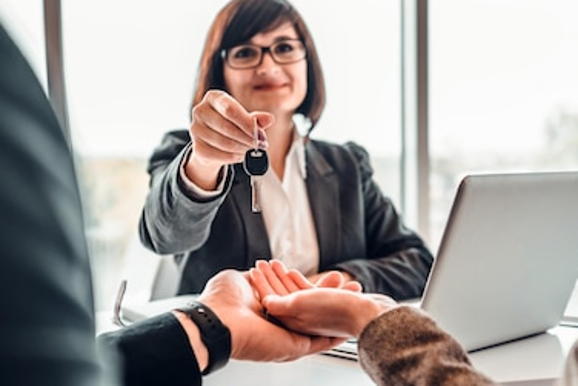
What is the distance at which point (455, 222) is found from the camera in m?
1.21

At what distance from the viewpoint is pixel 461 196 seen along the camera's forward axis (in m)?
1.20

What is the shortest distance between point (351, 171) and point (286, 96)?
236 mm

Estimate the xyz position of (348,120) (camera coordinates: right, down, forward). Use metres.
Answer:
(0.19, -0.23, 2.72)

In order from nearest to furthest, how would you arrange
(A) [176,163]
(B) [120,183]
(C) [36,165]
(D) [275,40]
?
(C) [36,165] → (A) [176,163] → (D) [275,40] → (B) [120,183]

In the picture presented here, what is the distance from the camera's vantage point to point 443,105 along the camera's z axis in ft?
9.02

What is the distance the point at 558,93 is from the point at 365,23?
0.71m

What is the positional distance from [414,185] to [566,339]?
129 centimetres

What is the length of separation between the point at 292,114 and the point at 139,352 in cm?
135

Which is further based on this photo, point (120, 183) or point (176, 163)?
point (120, 183)

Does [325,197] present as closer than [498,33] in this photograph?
Yes

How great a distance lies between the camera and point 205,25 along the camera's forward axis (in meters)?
2.59

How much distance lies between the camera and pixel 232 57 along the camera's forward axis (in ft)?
6.72

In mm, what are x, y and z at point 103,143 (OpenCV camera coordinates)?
(-538, -142, 2550)

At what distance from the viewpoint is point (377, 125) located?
2.74 meters

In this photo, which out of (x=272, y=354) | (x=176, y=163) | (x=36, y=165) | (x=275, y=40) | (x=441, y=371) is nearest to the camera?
(x=36, y=165)

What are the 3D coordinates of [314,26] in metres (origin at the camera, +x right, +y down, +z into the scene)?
(0.08, -0.50, 2.66)

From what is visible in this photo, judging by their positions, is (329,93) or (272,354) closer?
(272,354)

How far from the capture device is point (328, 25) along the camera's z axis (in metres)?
2.68

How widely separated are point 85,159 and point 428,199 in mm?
1034

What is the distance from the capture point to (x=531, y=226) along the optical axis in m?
1.28

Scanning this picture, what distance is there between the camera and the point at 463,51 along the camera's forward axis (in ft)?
9.05

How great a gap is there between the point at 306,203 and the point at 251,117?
24.0 inches
